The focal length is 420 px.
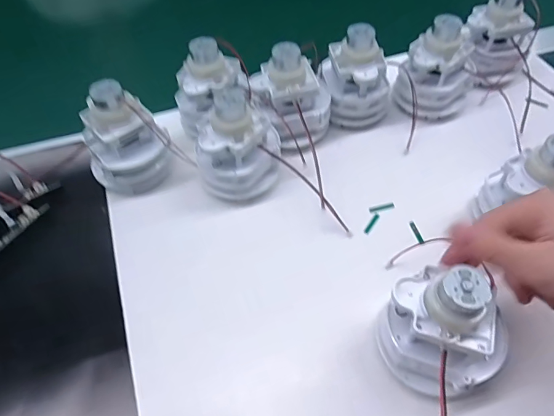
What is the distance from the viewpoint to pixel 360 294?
1.007ft

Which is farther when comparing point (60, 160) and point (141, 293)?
point (60, 160)

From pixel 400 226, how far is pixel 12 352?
0.979 ft

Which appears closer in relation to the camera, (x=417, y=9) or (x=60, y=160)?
(x=60, y=160)

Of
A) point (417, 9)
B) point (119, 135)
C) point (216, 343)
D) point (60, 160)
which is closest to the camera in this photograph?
point (216, 343)

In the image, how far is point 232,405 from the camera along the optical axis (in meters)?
0.262

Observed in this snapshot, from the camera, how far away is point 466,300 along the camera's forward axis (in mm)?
213

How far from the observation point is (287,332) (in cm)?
29.4

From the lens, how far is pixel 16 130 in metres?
1.501

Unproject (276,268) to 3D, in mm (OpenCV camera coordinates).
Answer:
(-1, 47, 326)

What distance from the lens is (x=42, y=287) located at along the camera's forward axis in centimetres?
31.2

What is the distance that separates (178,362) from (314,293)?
0.350 ft

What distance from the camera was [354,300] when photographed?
0.998ft

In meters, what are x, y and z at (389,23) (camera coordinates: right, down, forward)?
(0.282, -0.462, 1.043)

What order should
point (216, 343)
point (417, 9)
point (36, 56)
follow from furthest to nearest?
1. point (36, 56)
2. point (417, 9)
3. point (216, 343)

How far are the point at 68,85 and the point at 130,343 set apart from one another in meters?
1.645

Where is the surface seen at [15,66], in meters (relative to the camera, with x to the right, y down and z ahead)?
(-0.919, -0.499, 1.468)

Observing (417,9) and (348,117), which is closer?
(348,117)

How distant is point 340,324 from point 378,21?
3.164 ft

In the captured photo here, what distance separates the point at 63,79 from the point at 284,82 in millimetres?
1571

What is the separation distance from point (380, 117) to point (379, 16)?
0.765m

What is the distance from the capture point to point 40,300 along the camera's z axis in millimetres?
305

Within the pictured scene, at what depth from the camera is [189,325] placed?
29.7 cm
